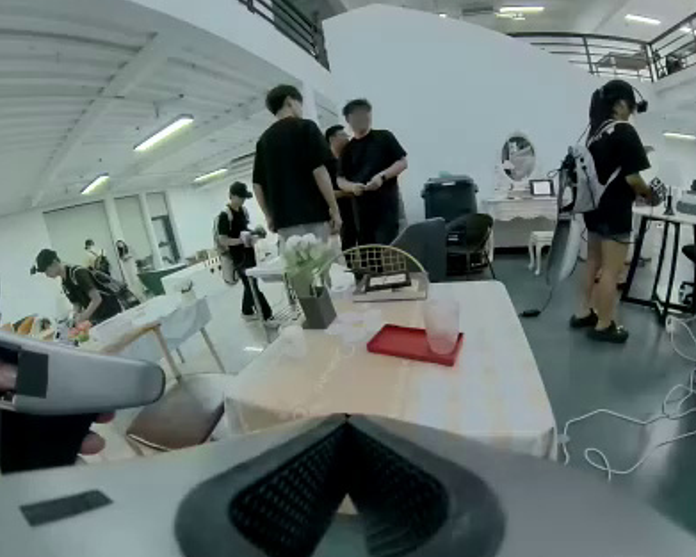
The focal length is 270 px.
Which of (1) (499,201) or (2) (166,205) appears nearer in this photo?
(1) (499,201)

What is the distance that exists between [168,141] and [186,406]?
4312mm

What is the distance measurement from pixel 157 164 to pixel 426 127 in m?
4.45

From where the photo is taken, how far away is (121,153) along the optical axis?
10.510 feet

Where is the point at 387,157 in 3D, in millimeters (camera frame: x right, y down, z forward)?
(308, -959, 2006)

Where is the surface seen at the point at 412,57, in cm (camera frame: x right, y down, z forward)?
(79.7, -278.8, 277.5)

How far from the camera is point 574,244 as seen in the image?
1.24 m

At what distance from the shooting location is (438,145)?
3080 millimetres

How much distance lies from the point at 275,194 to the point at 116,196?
4984 millimetres

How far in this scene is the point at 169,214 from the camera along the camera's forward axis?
4.78 m

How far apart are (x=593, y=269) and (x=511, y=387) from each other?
1565 millimetres

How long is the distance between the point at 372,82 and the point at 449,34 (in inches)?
46.18

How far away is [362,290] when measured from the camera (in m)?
0.87

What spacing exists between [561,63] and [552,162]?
1352 millimetres

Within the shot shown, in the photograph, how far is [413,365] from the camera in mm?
508

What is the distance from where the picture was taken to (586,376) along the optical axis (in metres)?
1.06

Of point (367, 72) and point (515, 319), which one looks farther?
point (367, 72)

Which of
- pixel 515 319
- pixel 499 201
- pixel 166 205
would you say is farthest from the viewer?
pixel 166 205

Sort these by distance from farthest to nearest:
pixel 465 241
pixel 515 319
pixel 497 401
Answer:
pixel 465 241 → pixel 515 319 → pixel 497 401

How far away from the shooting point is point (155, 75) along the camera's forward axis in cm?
175.9

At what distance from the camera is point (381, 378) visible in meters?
0.49

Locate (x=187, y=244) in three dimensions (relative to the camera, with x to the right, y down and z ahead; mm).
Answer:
(-3282, -689, 5038)

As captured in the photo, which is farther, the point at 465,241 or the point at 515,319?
the point at 465,241
